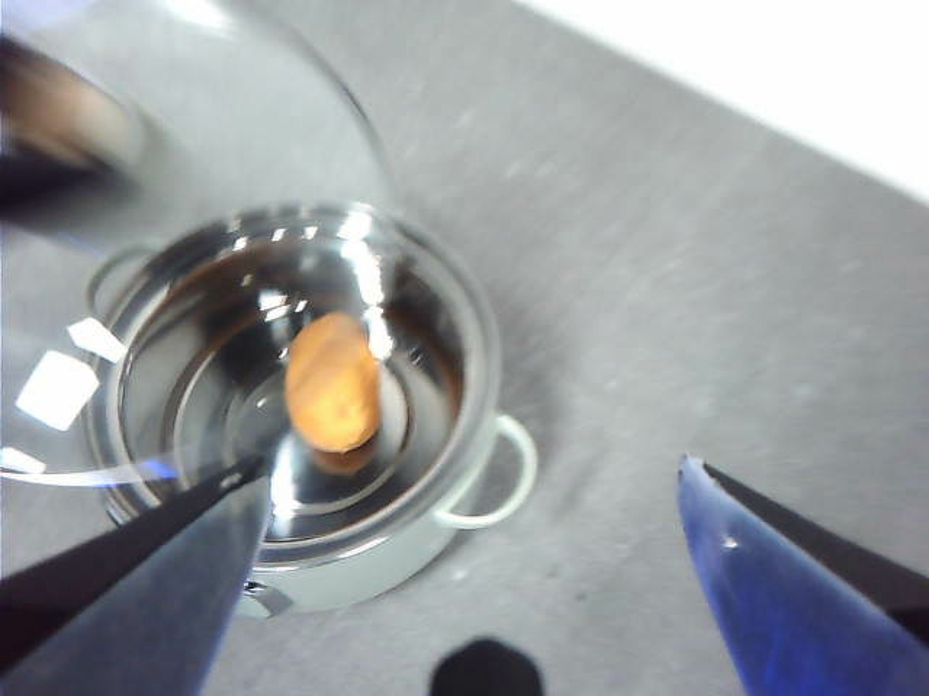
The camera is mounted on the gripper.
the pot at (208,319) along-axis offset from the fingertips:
0.315m
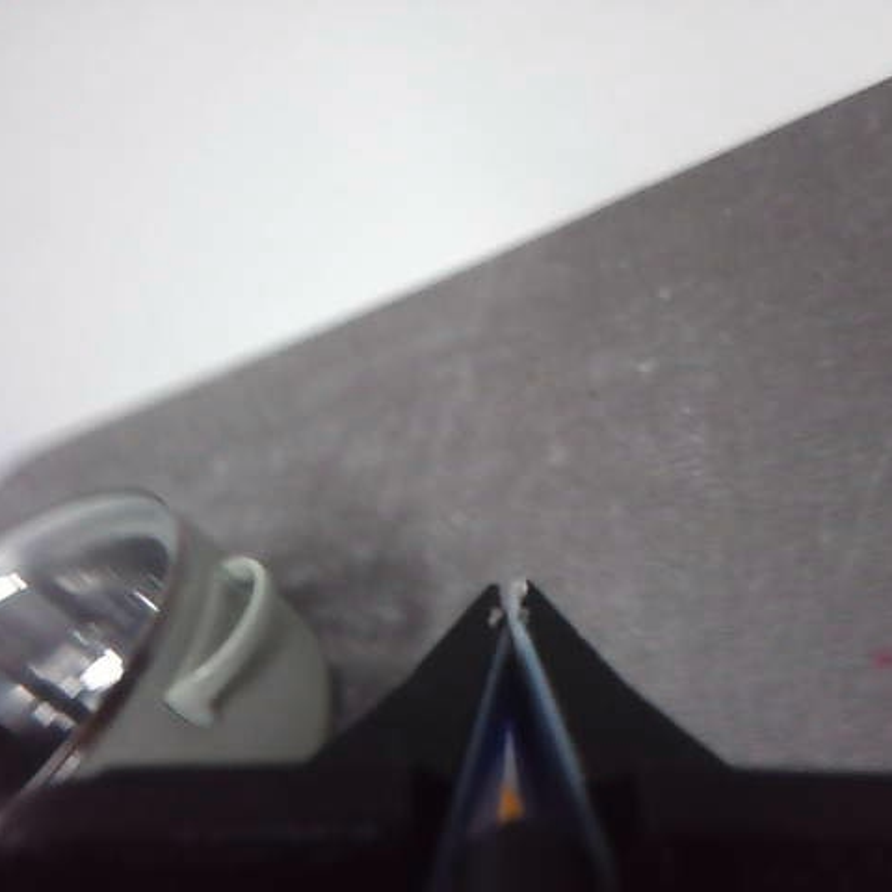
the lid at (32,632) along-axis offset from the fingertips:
0.293m
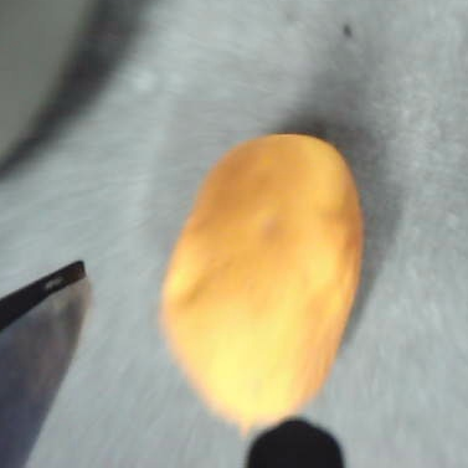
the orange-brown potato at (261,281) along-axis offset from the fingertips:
0.020m
